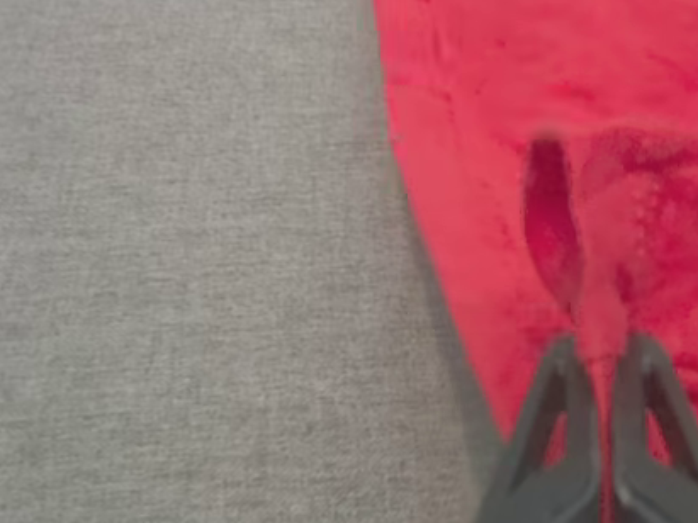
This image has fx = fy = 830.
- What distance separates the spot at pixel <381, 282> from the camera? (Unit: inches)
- 7.6in
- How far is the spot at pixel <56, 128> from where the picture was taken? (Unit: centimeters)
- 23.6cm
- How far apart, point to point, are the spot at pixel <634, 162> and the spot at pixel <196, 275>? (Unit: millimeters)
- 114mm
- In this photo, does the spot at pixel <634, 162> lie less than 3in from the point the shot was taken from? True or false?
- false
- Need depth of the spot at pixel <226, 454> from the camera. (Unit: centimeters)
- 17.5cm
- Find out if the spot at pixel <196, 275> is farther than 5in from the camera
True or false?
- true
